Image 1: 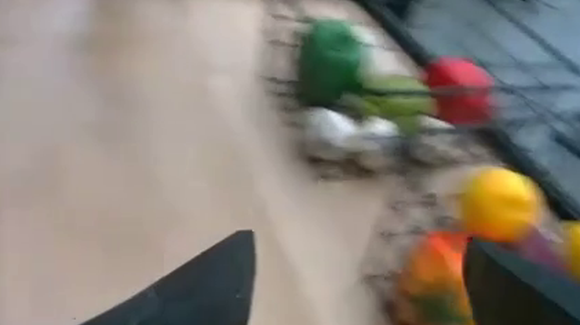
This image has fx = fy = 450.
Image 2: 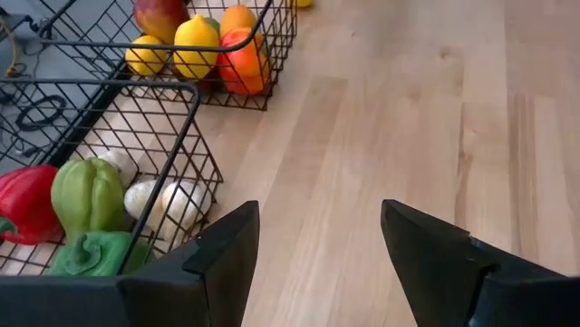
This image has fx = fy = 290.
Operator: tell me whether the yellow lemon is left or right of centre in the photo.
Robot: left
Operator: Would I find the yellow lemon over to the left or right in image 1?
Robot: right
